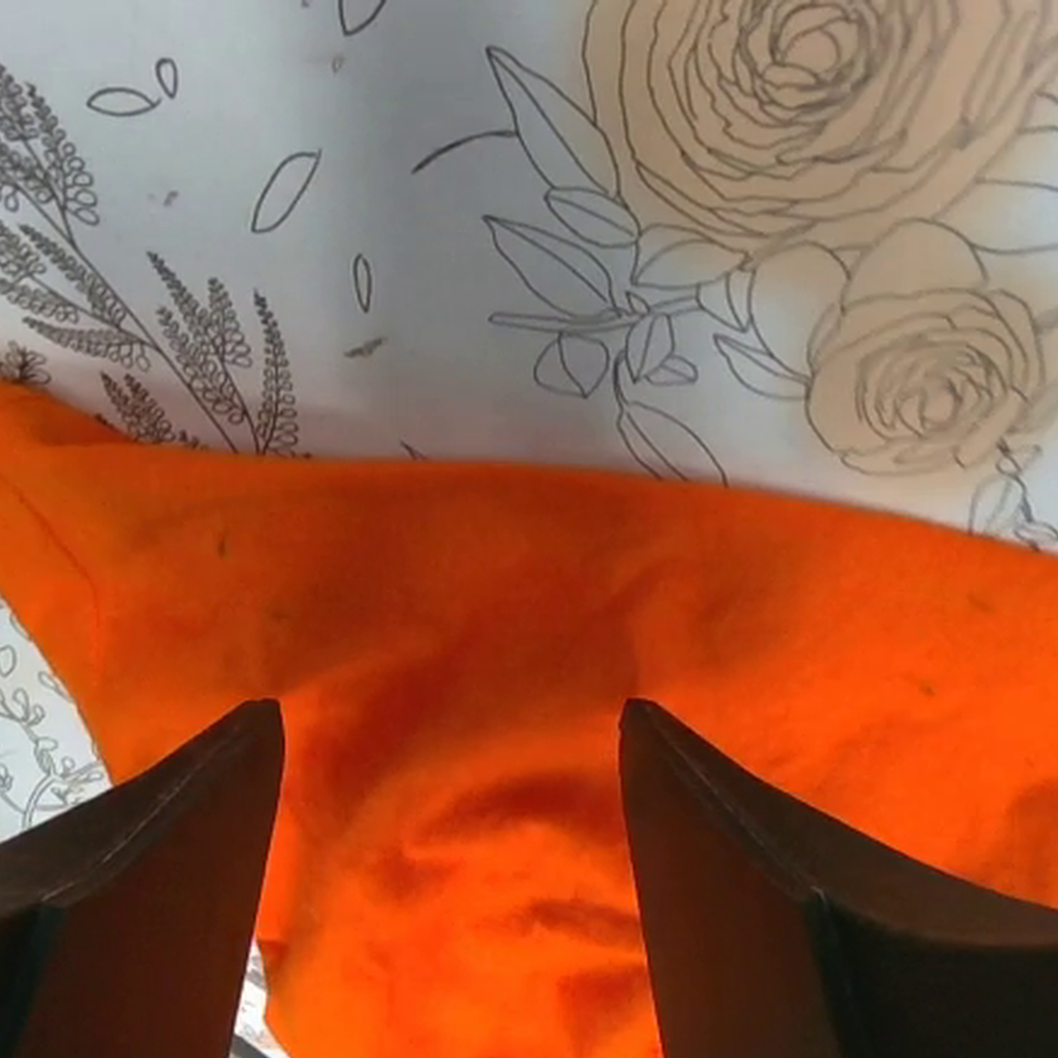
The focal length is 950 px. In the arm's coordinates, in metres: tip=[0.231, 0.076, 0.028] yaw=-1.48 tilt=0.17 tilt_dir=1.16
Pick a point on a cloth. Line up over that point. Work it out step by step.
Cloth: at (993, 706)
Spot straight below the gripper: (453, 675)
Gap right in the image ≈ 0.083 m
Gap up in the image ≈ 0.006 m, ignoring height (the point only appears below the landing spot because of the viewpoint)
Image right, in the arm's axes = (cos(yaw), sin(yaw)) = (cos(-1.48), sin(-1.48)) = (0.091, -0.996)
Image up, in the arm's axes = (-sin(yaw), cos(yaw)) = (0.996, 0.091)
Move = gap right · image right + gap up · image up = 0.083 · (0.091, -0.996) + 0.006 · (0.996, 0.091) = (0.014, -0.082) m
New position = tip + move = (0.231, 0.076) + (0.014, -0.082) = (0.245, -0.006) m
Distance to move = √(0.014² + (-0.082)²) = 0.083 m
Lined up to begin with (within 0.02 m)? 0.083 ≥ 0.02, so no
